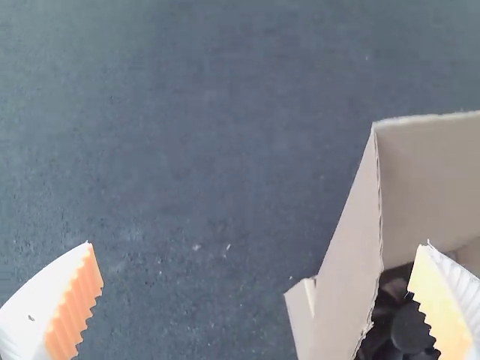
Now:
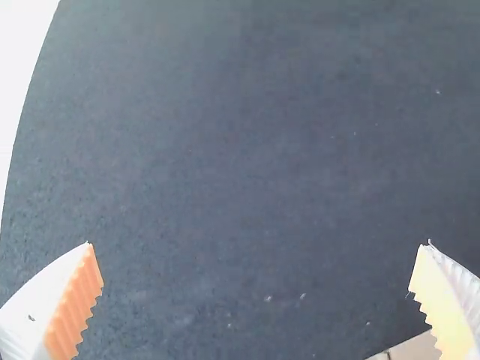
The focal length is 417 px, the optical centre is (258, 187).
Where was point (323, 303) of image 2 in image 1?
[249, 252]
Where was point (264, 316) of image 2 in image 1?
[193, 264]
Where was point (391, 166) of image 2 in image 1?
[315, 124]
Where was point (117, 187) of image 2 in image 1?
[50, 135]
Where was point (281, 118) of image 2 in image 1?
[210, 71]
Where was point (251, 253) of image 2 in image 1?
[179, 202]
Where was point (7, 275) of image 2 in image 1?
out of view
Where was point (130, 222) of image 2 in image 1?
[63, 171]
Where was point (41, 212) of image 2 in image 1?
out of view
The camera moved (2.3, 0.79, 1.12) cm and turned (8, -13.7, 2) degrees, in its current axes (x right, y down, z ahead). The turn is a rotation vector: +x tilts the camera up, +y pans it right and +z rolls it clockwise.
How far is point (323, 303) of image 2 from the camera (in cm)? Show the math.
Same point in image 1: (249, 252)
Lens distortion: too large to triangulate
Depth by eye: about 29.9 cm
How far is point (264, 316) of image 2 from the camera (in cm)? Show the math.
Same point in image 1: (193, 264)
Lens distortion: too large to triangulate
Depth by eye: about 30.0 cm
